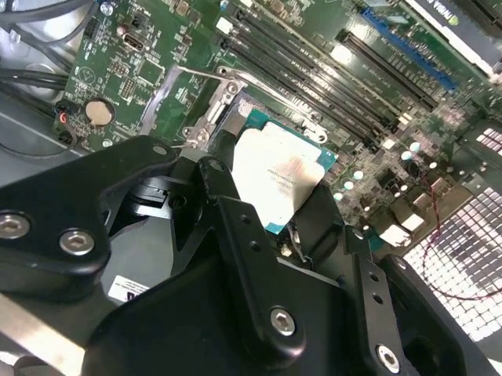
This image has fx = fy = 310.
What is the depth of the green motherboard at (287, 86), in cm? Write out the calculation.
Actual size ≈ 30.1 cm
Opposite edges: (85, 32), (461, 134)
Apparent size = √((461 − 85)² + (134 − 32)²) = 390 px
Depth = focal length × actual size ÷ apparent size = 310 × 30.1 ÷ 390 = 23.9 cm
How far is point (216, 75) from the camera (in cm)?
22.6
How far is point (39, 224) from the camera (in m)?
0.060
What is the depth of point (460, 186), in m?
0.255
